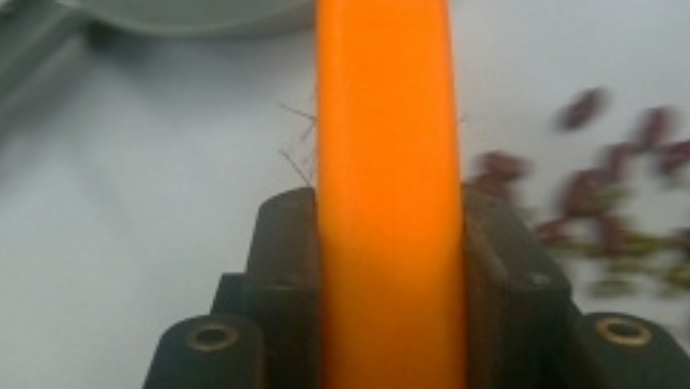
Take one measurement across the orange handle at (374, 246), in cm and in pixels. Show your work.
Actual span ≈ 1.9 cm
Opposite edges: (322, 247), (458, 246)
Apparent span = √((458 - 322)² + (247 - 246)²) = 136 px
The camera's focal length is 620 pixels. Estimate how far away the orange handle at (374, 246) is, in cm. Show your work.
Distance from the camera = focal length × actual span / apparent span = 620 × 1.9 / 136 = 8.7 cm
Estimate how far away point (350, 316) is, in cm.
8.3
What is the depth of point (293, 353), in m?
0.08
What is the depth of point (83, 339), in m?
0.22
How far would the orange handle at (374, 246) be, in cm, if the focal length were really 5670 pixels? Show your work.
Distance from the camera = focal length × actual span / apparent span = 5670 × 1.9 / 136 = 79.2 cm
